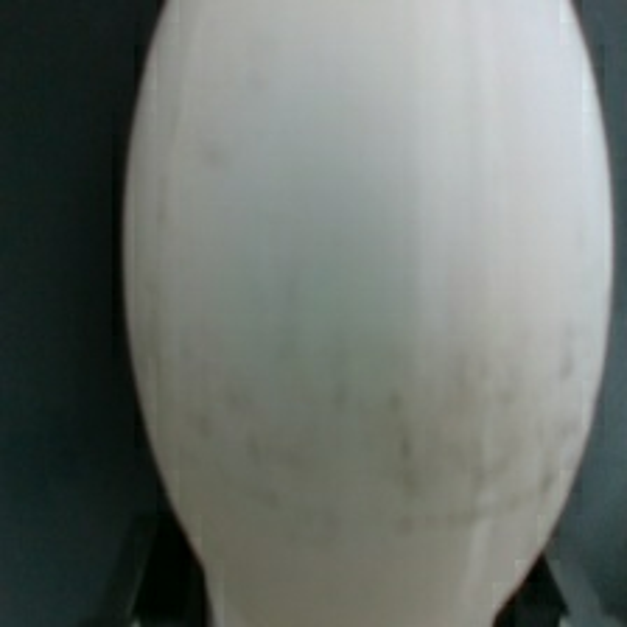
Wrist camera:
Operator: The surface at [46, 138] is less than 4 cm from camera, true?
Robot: No
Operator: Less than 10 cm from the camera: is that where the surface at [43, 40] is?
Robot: Yes
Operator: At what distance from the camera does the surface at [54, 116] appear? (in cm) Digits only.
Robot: 8.1
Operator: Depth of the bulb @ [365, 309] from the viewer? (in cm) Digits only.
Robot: 5.3
